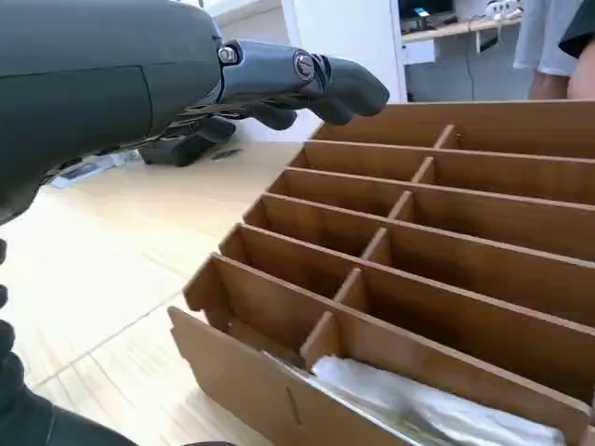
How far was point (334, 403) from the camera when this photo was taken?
0.154m

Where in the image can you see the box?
(477, 242)

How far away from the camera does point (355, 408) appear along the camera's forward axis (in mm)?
147

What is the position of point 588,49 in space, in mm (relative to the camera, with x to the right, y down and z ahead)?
(399, -238, 555)

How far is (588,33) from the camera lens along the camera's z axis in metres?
0.557

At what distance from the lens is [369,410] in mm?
153

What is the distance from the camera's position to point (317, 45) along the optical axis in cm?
43.1

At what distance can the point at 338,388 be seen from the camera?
0.162 meters

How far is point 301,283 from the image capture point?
0.762ft

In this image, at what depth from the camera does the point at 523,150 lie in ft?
0.674
